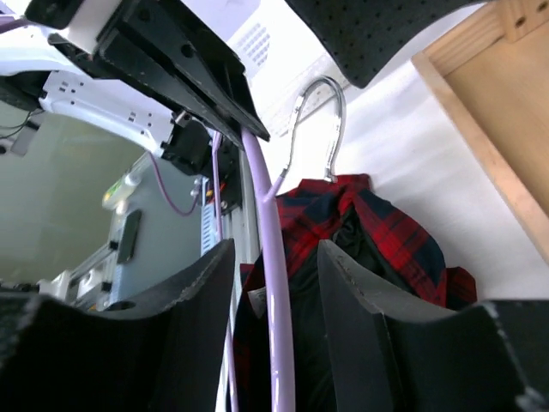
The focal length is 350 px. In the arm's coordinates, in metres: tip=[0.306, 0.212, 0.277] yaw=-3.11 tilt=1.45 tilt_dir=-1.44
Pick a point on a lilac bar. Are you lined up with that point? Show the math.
Lilac bar: pixel (254, 152)
Spot straight below the gripper: (452, 328)
Gap right in the picture ~ -0.042 m
Gap up in the picture ~ 0.088 m
Picture right, in the arm's axes = (cos(yaw), sin(yaw)) = (cos(-3.11), sin(-3.11)) = (-1.000, -0.032)
Picture up, in the arm's axes = (-sin(yaw), cos(yaw)) = (0.032, -1.000)
Move = gap right * picture right + gap up * picture up = -0.042 * (-1.000, -0.032) + 0.088 * (0.032, -1.000) = (0.045, -0.087) m
Goal = tip + move = (0.306, 0.212) + (0.045, -0.087) = (0.351, 0.125) m
Length of the move = sqrt(0.045**2 + (-0.087)**2) = 0.098 m
Lined up (within 0.02 m)? 0.098 >= 0.02, so no
